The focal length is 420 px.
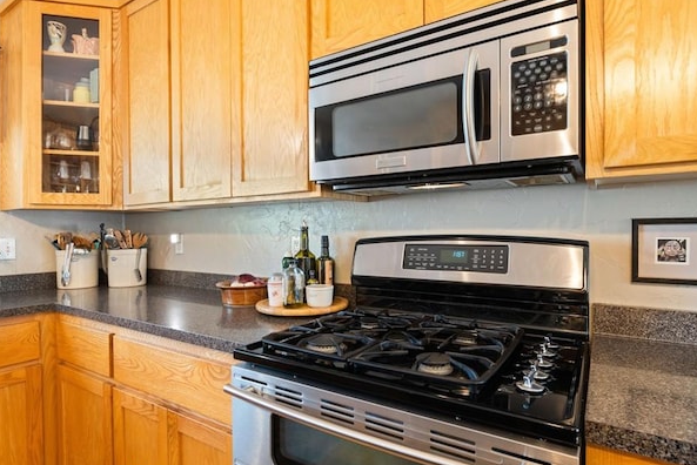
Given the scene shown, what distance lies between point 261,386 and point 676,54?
120 centimetres

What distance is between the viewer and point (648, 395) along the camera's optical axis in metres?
0.77

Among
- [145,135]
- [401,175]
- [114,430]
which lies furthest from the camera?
[145,135]

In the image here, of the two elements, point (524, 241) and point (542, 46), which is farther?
point (524, 241)

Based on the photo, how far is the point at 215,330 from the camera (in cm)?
131

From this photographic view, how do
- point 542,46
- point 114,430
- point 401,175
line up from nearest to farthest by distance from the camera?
point 542,46 < point 401,175 < point 114,430

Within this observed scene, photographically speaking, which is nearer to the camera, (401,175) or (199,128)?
(401,175)

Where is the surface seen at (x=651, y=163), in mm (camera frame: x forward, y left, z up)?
(911, -671, 152)

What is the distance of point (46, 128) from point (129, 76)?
19.3 inches

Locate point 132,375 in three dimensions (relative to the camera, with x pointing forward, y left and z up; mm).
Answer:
(1509, 780, -516)

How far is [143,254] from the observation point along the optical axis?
94.1 inches

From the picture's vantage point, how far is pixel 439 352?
968 mm

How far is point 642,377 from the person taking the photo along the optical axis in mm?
859

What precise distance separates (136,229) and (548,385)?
2502 millimetres

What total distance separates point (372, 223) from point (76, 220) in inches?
72.5

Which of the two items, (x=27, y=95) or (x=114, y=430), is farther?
(x=27, y=95)

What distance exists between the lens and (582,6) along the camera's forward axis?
100 cm

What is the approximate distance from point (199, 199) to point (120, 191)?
0.67 m

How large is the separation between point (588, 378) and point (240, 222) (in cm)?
166

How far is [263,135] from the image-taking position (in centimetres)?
156

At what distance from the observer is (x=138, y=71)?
2.07 metres

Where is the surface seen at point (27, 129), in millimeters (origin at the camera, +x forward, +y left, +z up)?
(2056, 1561, 500)

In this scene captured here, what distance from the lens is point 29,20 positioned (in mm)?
2065
